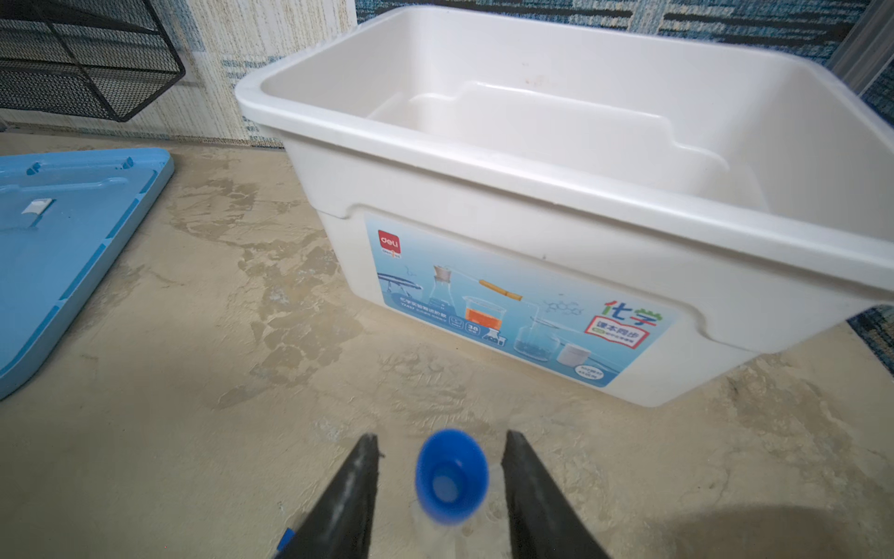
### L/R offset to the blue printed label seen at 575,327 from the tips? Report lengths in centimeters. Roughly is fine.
8 cm right.

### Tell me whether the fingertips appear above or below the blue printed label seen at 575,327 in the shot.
Below.

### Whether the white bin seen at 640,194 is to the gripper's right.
Yes.

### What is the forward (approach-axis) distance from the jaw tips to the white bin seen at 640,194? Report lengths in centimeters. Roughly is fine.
5 cm.

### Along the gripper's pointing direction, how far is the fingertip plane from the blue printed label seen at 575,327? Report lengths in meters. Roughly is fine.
0.10 m.

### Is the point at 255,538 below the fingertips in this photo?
Yes.

